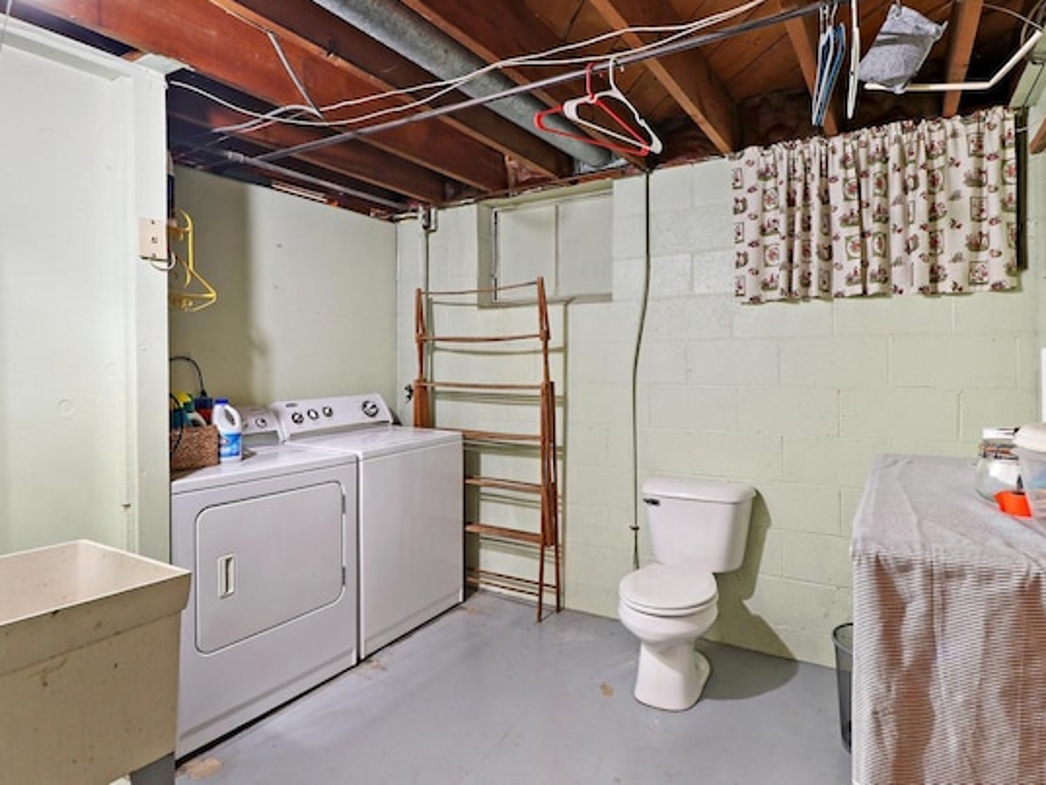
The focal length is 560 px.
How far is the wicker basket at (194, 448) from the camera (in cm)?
209.2
